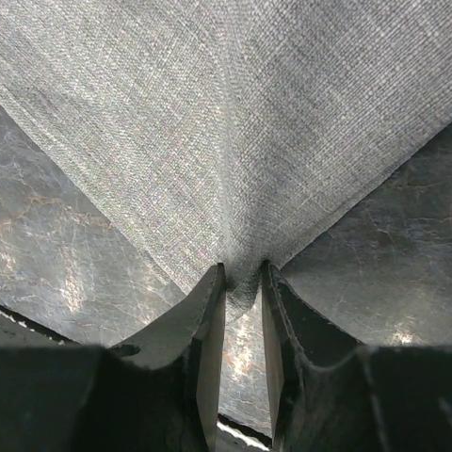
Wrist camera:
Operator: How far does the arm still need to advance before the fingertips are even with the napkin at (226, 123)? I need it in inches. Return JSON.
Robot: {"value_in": 0.9}
